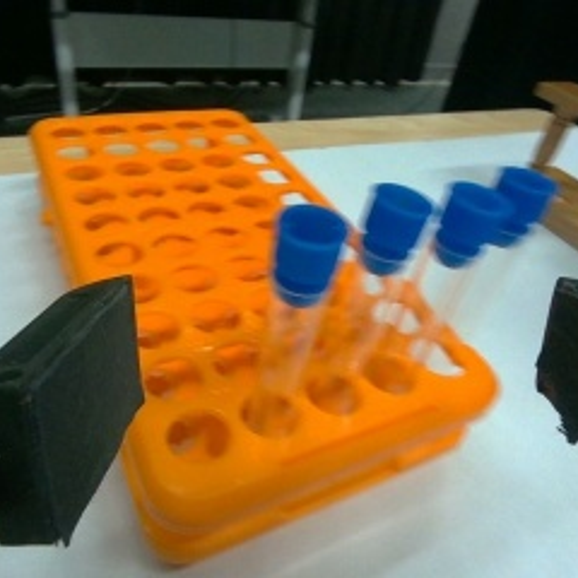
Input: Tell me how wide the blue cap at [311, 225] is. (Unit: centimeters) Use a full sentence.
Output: Width-wise, the blue cap at [311, 225] comes in at 1.3 centimeters.
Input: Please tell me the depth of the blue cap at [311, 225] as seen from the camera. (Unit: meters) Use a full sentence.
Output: The blue cap at [311, 225] has a depth from the camera of 0.115 meters.
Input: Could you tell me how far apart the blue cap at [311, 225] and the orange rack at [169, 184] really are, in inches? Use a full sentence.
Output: The straight-line distance between the blue cap at [311, 225] and the orange rack at [169, 184] is 6.1 inches.
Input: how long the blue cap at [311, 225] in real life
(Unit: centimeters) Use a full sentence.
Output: The overall length of the blue cap at [311, 225] works out to 2.2 centimeters.
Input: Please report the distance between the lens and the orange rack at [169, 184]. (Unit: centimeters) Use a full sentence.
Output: The range from the camera to the orange rack at [169, 184] is 25.1 centimeters.
